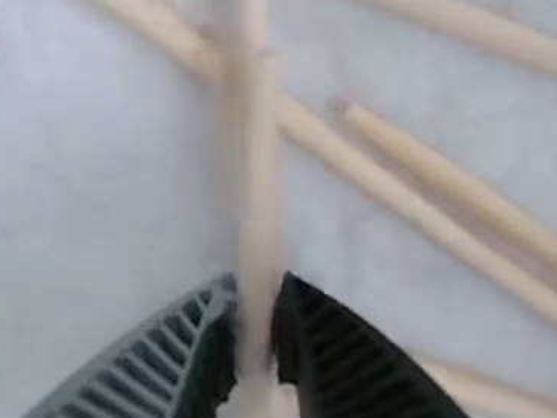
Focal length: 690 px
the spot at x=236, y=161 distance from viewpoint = 13 cm
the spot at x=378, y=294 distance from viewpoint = 14 cm
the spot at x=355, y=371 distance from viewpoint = 11 cm
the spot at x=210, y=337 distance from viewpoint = 12 cm
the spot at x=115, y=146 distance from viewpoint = 13 cm
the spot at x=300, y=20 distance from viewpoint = 12 cm
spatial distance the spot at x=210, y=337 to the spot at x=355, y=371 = 3 cm
